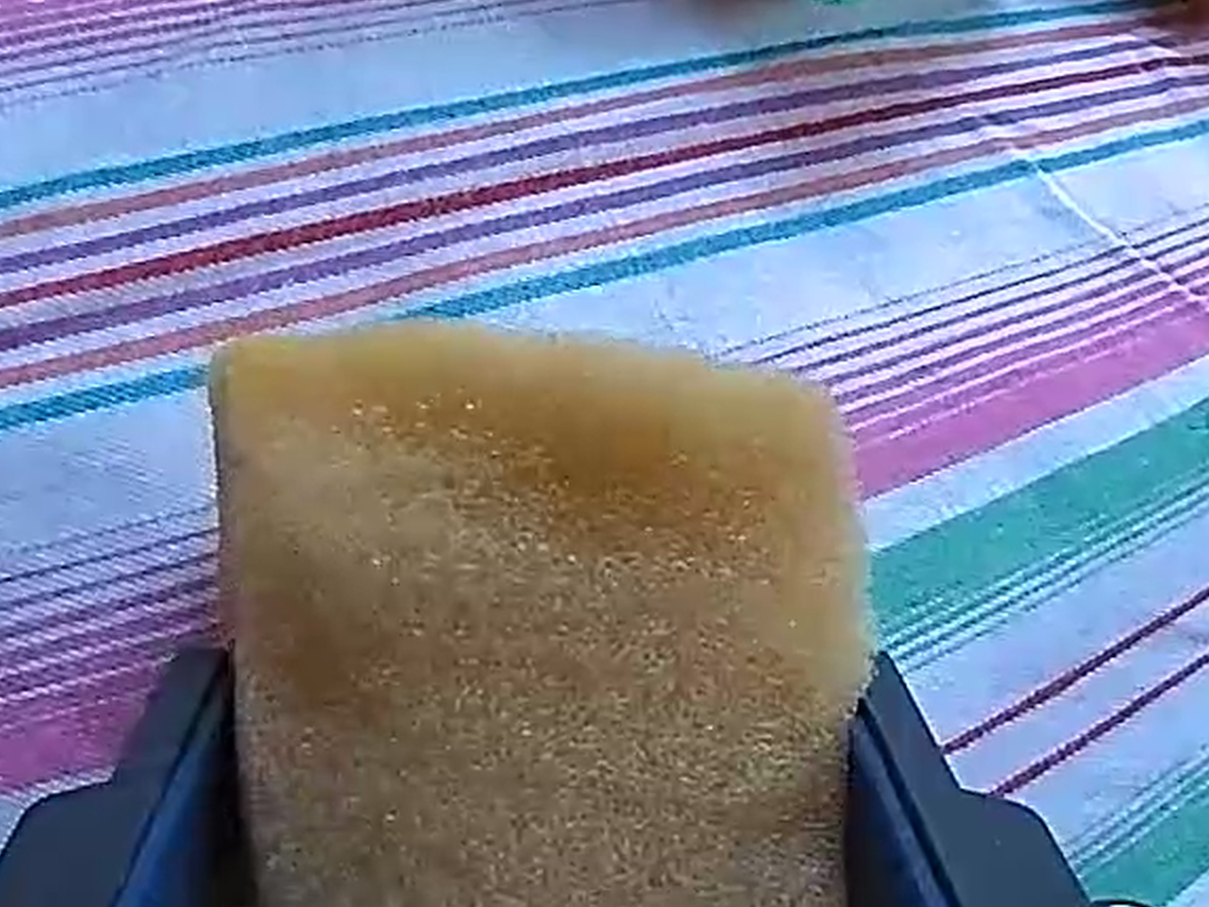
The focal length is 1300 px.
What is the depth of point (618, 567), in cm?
10.6
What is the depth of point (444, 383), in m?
0.109
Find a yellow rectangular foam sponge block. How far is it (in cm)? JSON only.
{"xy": [552, 650], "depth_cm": 10.3}
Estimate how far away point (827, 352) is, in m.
0.168
